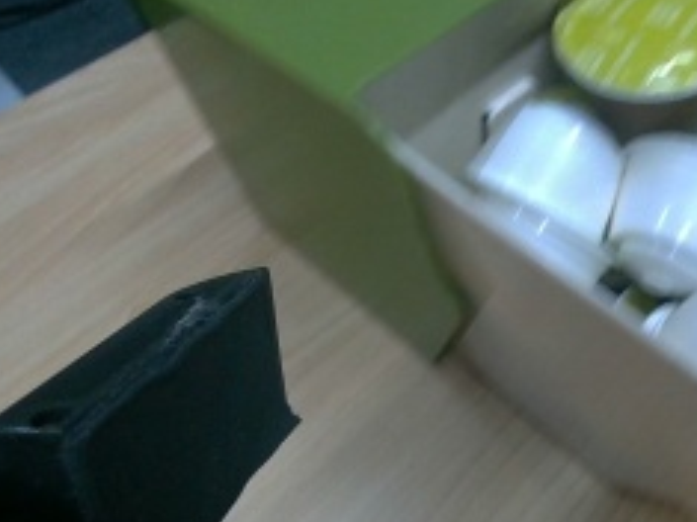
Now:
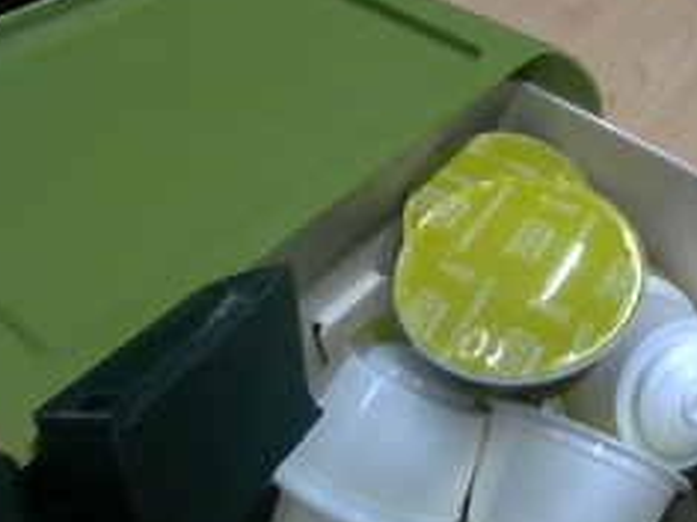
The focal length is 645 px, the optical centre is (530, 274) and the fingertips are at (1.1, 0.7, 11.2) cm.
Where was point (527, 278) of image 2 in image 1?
[664, 36]
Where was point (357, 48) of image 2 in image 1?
out of view
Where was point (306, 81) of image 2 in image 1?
out of view
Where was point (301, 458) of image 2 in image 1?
[492, 165]
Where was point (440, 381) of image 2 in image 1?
[593, 122]
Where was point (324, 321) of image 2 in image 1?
[490, 112]
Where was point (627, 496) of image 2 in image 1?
out of view
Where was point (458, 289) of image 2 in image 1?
[612, 43]
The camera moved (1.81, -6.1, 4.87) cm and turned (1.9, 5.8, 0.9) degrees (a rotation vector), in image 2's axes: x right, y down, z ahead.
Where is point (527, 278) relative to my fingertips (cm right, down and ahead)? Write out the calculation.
In image 1: (664, 36)
Lens distortion: small
With the camera's turn undone = (664, 36) rotated by (-1.9, -5.8, -0.9) degrees = (592, 62)
Shift in y = 62 - 278 = -216 px
Pixels from centre = 62 - 274 = -212 px
Depth = (focal length · move down - pixels from centre · move ahead) / shift = (645 · (-6.1) - (-212) · 4.87) / (-216) = (-3934.5 - (-1032.44)) / (-216) = -2902.06 / (-216) = 13.4 cm
Right of the camera = (x - centre x) · depth / focal length = (527 - 530) · 13.4 / 645 = -0.1 cm
Down from the camera = (y - centre y) · depth / focal length = (278 - 274) · 13.4 / 645 = 0.1 cm
Offset = (right, down, depth) - fingertips = (-0.1, 0.1, 13.4) - (1.1, 0.7, 11.2) = (-1.2, -0.6, 2.2) cm
Between the fingers? no
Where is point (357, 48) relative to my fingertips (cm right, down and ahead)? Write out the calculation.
In image 1: out of view, so can't triangulate
Estimated depth ≈ 16.7 cm
Right of the camera = (x - centre x) · depth / focal length = (357 - 530) · 16.7 / 645 = -4.5 cm
Down from the camera = (y - centre y) · depth / focal length = (48 - 274) · 16.7 / 645 = -5.9 cm
Offset = (right, down, depth) - fingertips = (-4.5, -5.9, 16.7) - (1.1, 0.7, 11.2) = (-5.6, -6.6, 5.5) cm
Between the fingers? no
